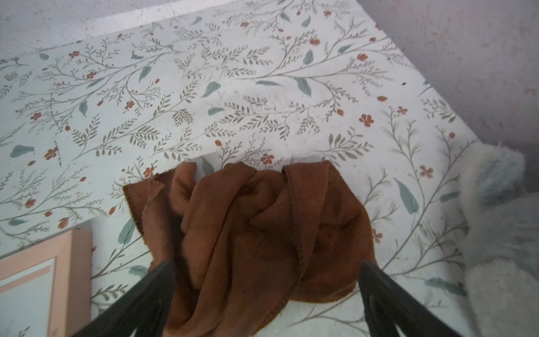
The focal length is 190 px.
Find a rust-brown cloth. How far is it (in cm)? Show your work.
Pixel: (270, 240)
Opposite edges: (150, 267), (364, 208)
Apparent span = √((364 − 150)² + (267 − 208)²) = 222 px
Actual span ≈ 18.5 cm
Distance = focal length × actual span / apparent span = 190 × 18.5 / 222 = 15.8 cm
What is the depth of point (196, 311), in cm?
13.5
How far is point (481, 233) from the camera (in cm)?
14.1
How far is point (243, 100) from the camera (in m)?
0.25
